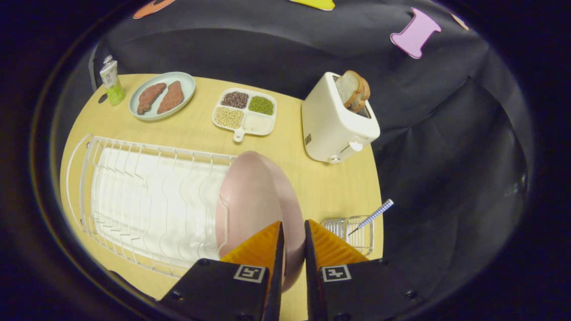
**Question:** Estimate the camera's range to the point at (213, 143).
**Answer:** Looks like 35.2cm.

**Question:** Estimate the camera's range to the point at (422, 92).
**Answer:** Looks like 46.2cm.

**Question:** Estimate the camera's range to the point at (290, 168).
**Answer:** Looks like 40.1cm.

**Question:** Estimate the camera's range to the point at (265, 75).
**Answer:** Looks like 50.7cm.

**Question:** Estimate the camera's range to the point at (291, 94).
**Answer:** Looks like 59.1cm.

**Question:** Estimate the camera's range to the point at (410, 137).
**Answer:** Looks like 68.4cm.

